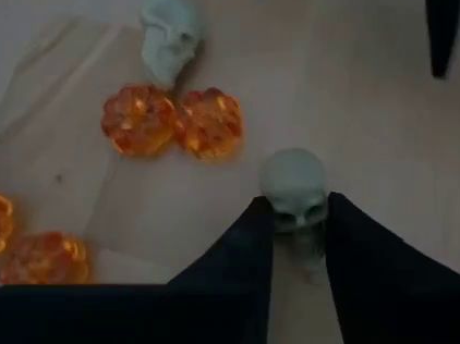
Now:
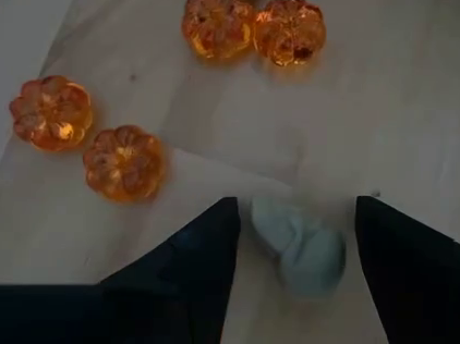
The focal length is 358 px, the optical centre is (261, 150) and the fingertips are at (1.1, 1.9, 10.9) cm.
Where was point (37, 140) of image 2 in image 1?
out of view
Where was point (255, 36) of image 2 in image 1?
[175, 129]
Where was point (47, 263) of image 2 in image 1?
out of view
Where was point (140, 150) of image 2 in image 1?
[55, 261]
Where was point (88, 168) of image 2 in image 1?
[4, 281]
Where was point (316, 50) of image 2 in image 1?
[236, 137]
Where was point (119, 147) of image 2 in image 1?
[35, 259]
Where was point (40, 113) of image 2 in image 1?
out of view
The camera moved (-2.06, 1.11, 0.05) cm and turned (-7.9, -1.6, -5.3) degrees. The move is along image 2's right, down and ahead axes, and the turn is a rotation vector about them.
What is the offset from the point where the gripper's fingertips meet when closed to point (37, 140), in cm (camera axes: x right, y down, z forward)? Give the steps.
Match in image 1: out of view, so can't triangulate
Depth by eye: about 10.3 cm
Right of the camera = (x - centre x) * depth / focal length = (37 - 261) * 10.3 / 358 = -6.4 cm
Down from the camera = (y - centre y) * depth / focal length = (140 - 150) * 10.3 / 358 = -0.3 cm
From the fingertips = (right, down, depth) - fingertips = (-6.4, -0.3, 10.3) - (1.1, 1.9, 10.9) = (-7.5, -2.2, -0.6) cm
Would closing now pinch that exact spot? no
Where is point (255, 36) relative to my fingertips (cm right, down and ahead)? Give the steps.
Match in image 1: (175, 129)
Lens distortion: small
Without the rotation = (175, 129) rotated by (7.9, 1.6, 5.3) degrees = (189, 72)
Disparity in x = 189 - 255 = -66 px
Pixels from centre = 189 - 261 = -72 px
Depth = (focal length * move right - pixels from centre * move ahead) / disparity = (358 * (-2.06) - (-72) * 0.05) / (-66) = (-737.48 - (-3.6)) / (-66) = -733.88 / (-66) = 11.1 cm
Right of the camera = (x - centre x) * depth / focal length = (255 - 261) * 11.1 / 358 = -0.2 cm
Down from the camera = (y - centre y) * depth / focal length = (36 - 150) * 11.1 / 358 = -3.5 cm
From the fingertips = (right, down, depth) - fingertips = (-0.2, -3.5, 11.1) - (1.1, 1.9, 10.9) = (-1.3, -5.4, 0.2) cm
Would closing now pinch that exact spot? no
